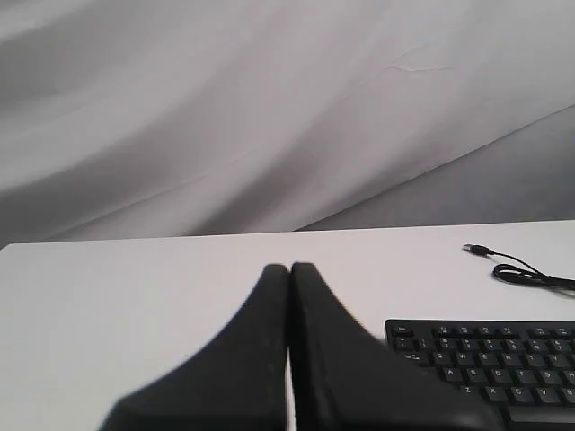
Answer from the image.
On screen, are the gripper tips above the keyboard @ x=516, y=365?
yes
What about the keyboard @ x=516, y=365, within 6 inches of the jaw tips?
no
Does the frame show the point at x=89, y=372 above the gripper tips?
no
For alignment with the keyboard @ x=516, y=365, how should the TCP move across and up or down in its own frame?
5.9 inches right and 5.4 inches down
